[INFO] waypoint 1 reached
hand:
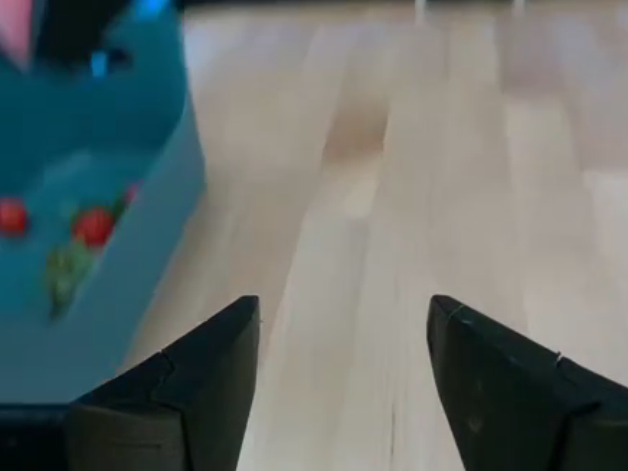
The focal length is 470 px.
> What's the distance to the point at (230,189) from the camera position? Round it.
36 centimetres.
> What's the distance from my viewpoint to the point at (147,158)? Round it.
39 centimetres.
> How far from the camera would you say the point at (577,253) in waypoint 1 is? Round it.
28 centimetres.
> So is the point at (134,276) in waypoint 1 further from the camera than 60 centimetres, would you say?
No.
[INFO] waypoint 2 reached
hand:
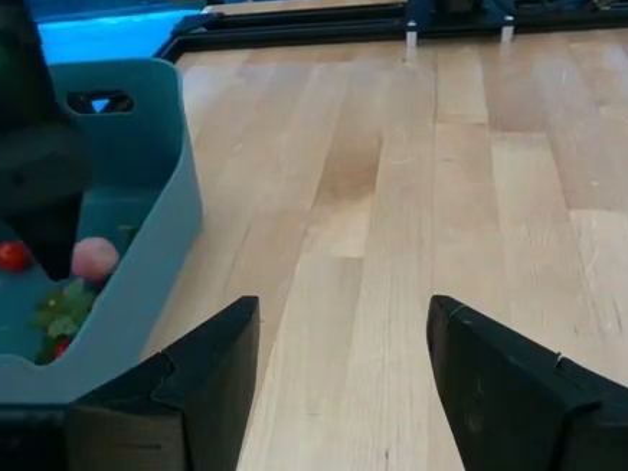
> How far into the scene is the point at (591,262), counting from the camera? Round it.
30 centimetres.
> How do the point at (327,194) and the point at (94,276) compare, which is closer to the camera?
The point at (94,276).
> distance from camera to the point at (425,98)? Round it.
47 centimetres.
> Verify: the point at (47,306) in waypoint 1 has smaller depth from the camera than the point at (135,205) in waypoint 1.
No.
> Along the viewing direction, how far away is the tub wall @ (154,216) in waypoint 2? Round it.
28 centimetres.
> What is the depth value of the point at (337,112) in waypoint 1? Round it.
41 centimetres.
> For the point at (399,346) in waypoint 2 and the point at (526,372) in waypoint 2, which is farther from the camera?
The point at (399,346) in waypoint 2.
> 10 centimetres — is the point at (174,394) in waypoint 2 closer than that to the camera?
Yes.
